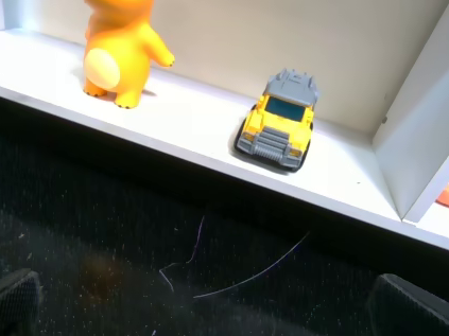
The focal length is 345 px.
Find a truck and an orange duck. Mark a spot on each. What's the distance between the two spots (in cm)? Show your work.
Truck: at (279, 117), depth ≈ 29.6 cm
Orange duck: at (118, 53), depth ≈ 31.6 cm
Gap in the image plane ≈ 15.6 cm
Depth gap = 31.6 − 29.6 = 2.0 cm
Distance = √(gap in the image plane² + depth gap²) = √(15.6² + 2.0²) = 15.7 cm
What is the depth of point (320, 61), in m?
0.405
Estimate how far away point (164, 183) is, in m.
0.422
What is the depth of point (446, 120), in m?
0.267
